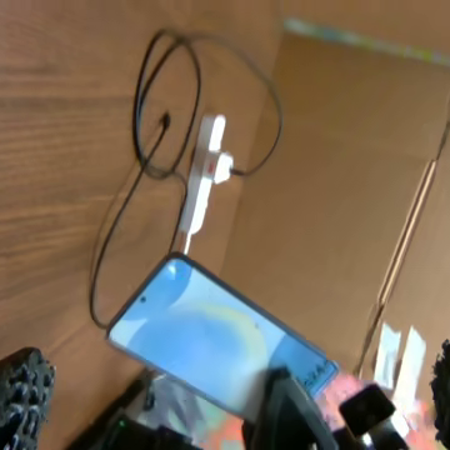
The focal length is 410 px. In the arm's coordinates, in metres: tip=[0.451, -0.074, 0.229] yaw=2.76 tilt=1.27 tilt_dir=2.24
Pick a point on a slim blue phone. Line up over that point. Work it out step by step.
Slim blue phone: pixel (189, 326)
Going straight down, the gripper lands: left of the picture
Error right in the picture ~ 0.057 m
Error up in the picture ~ -0.163 m
Picture right, in the arm's axes = (cos(yaw), sin(yaw)) = (cos(2.76), sin(2.76)) = (-0.928, 0.372)
Picture up, in the arm's axes = (-sin(yaw), cos(yaw)) = (-0.372, -0.928)
Move = error right * picture right + error up * picture up = 0.057 * (-0.928, 0.372) + (-0.163) * (-0.372, -0.928) = (0.008, 0.172) m
Goal = tip + move = (0.451, -0.074) + (0.008, 0.172) = (0.459, 0.098) m
Distance to move = sqrt(0.008**2 + 0.172**2) = 0.172 m
Already lined up (within 0.02 m)? 0.172 >= 0.02, so no
